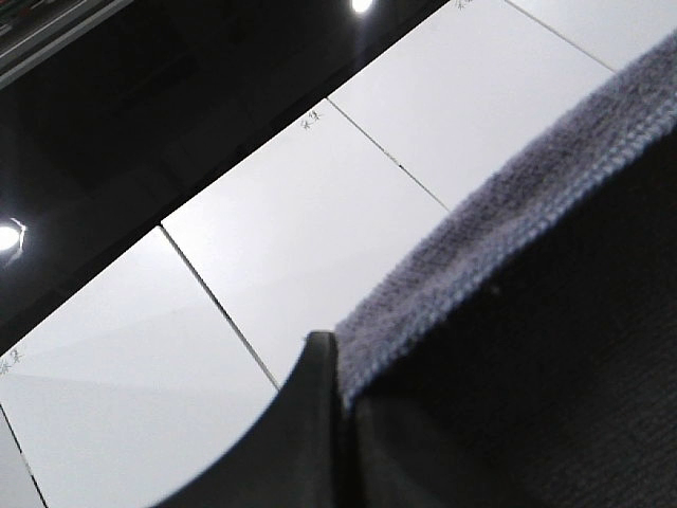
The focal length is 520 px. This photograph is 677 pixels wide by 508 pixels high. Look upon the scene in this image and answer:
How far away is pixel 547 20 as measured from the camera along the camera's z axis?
1.147 meters

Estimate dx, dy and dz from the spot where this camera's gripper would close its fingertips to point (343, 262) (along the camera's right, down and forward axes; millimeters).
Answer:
(13, 30, 889)

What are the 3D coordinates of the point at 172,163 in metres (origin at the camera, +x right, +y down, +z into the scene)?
(-0.901, -0.372, 2.886)

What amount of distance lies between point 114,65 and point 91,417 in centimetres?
230.8

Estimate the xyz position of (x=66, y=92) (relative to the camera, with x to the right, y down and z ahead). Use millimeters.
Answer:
(-1400, -716, 2729)

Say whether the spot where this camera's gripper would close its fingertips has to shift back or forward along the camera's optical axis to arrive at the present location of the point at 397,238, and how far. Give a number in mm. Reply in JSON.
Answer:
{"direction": "forward", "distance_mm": 882}

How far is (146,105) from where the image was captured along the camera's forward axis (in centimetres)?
284.9

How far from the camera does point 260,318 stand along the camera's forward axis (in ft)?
3.291

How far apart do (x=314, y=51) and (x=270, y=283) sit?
2.440m

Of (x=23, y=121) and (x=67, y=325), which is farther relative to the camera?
(x=23, y=121)

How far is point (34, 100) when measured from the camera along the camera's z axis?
2.680 m

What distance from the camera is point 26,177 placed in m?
2.673

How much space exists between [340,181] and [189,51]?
2.201 m

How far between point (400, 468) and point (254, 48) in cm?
321.0

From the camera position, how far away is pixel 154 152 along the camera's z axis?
9.385 ft

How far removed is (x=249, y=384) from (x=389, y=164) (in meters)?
0.514

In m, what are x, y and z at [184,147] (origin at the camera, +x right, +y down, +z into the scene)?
(-0.843, -0.462, 2.906)

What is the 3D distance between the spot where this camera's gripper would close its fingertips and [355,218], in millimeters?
927

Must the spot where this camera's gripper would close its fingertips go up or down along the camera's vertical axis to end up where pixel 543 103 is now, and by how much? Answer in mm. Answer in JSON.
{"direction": "up", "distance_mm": 286}

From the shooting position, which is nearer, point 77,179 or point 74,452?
point 74,452

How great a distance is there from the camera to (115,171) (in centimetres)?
280.1

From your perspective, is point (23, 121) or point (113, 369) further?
point (23, 121)

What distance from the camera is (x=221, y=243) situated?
1.104 m

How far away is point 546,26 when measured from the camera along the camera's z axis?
1139 mm

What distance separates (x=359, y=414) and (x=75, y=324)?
1.163 metres
